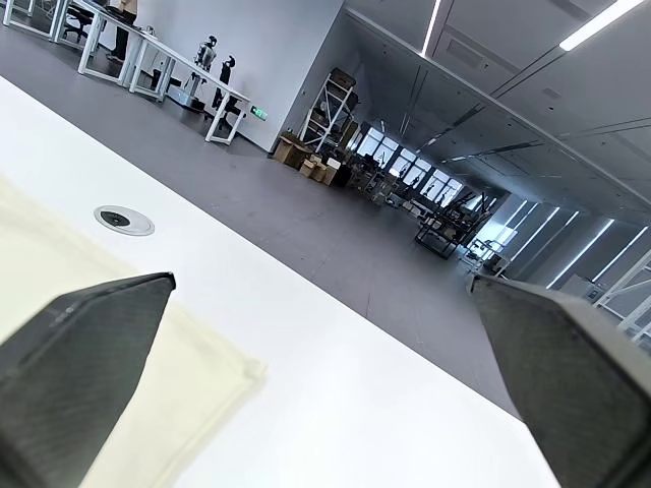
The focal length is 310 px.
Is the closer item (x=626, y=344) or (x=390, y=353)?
(x=626, y=344)

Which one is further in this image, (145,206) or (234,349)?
(145,206)

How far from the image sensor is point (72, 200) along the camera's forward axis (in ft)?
1.084

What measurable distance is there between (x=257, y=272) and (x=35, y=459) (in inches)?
14.30

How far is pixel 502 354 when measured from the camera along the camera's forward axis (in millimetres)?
81

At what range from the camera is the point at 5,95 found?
44.8cm

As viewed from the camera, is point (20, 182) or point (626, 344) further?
point (20, 182)

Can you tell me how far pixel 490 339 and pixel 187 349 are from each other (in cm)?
23.1

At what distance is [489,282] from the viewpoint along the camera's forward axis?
88mm

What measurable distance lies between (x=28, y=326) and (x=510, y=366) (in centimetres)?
10.4

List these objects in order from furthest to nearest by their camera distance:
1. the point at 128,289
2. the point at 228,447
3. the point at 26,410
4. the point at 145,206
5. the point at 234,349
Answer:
the point at 145,206 > the point at 234,349 > the point at 228,447 > the point at 128,289 > the point at 26,410

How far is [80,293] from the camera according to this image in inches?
2.59

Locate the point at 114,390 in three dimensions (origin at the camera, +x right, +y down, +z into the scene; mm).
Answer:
(-48, 29, 70)

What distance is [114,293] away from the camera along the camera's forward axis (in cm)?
7.0

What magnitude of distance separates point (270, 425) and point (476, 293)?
198mm

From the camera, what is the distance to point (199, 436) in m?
0.198

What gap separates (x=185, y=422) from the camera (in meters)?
0.201

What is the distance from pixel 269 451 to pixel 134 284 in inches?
7.28

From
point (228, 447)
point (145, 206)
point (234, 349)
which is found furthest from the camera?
point (145, 206)

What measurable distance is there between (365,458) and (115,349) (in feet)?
0.804

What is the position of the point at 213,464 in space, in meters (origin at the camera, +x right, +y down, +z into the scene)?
(-0.068, 0.123, 0.188)

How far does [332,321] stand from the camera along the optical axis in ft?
1.322

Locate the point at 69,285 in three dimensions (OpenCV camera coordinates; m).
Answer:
(-0.198, 0.018, 0.240)
